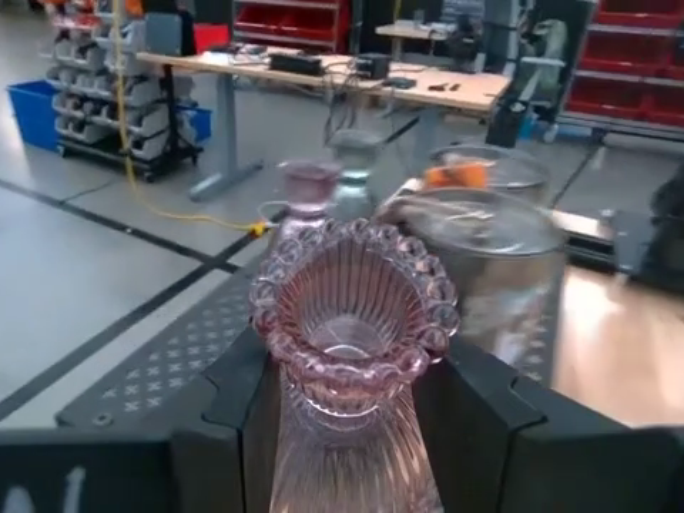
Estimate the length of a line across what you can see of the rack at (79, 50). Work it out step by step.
Physical size ≈ 91.9 cm
Edges: (54, 109), (191, 81)
Size in the image = √((191 − 54)² + (109 − 81)²) = 140 px
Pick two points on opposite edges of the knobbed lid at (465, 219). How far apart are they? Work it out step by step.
Physical size ≈ 7.7 cm
Edges: (394, 211), (560, 230)
Size in the image = √((560 − 394)² + (230 − 211)²) = 167 px
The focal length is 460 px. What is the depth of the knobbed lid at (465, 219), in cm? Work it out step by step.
Distance = focal length × physical size / size in the image = 460 × 7.7 / 167 = 21.2 cm
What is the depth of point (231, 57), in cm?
226.2
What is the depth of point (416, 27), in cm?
349.6
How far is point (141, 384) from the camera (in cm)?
24.1
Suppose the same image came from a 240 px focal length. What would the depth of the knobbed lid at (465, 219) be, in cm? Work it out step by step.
Distance = focal length × physical size / size in the image = 240 × 7.7 / 167 = 11.1 cm
